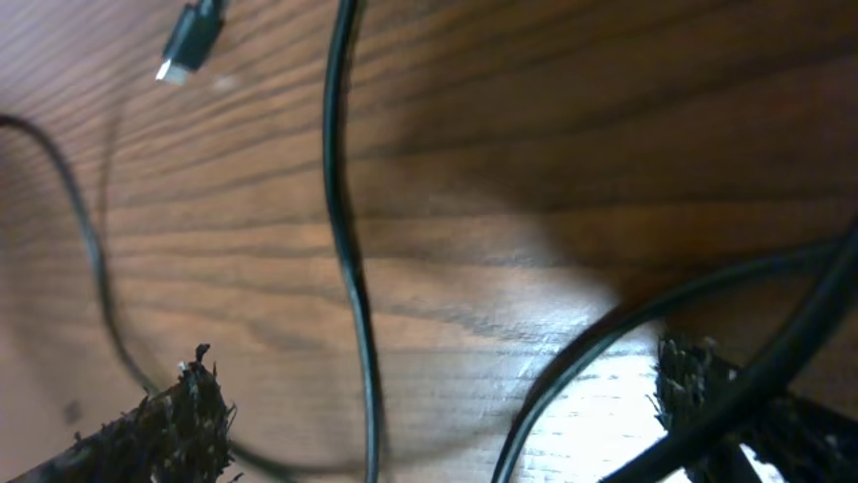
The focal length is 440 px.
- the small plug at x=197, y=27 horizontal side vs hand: Left
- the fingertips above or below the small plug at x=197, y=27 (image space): Below
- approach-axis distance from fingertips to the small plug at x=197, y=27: 8.8 cm
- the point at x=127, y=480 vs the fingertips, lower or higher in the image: Lower
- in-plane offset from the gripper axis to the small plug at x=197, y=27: Left 7.7 cm, up 7.6 cm
